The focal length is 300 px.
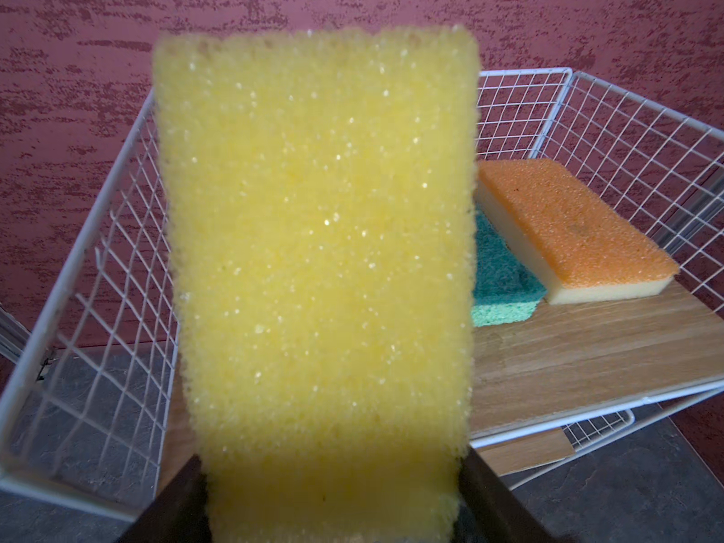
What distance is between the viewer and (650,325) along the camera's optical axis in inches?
7.17

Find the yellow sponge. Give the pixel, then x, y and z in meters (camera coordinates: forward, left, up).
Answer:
[316, 245], at (0.060, 0.009, 0.005)

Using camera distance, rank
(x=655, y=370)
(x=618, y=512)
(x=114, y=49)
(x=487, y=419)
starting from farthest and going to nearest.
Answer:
(x=618, y=512), (x=114, y=49), (x=655, y=370), (x=487, y=419)

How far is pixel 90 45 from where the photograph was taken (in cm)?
26.0

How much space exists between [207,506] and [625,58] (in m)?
0.53

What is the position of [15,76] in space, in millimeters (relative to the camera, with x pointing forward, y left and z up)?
(263, 337, 178)

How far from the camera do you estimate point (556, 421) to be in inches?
5.83

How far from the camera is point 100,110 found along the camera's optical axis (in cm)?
29.7

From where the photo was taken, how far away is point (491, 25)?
12.56 inches

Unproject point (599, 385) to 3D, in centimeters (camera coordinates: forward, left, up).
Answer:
(15.4, -10.9, -5.0)

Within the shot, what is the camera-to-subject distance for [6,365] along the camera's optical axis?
489 mm

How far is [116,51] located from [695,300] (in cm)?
48.1

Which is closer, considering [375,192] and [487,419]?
[375,192]

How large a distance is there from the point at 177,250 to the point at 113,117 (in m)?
0.37

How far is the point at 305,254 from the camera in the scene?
60 millimetres

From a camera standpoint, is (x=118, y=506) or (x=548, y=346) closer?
(x=118, y=506)

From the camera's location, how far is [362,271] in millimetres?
62

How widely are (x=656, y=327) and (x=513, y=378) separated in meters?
0.10
